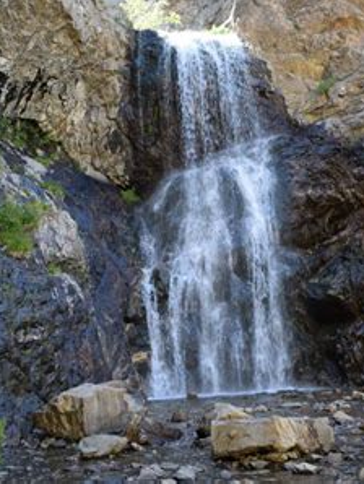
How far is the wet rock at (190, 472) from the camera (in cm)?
676.6
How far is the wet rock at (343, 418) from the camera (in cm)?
968.0
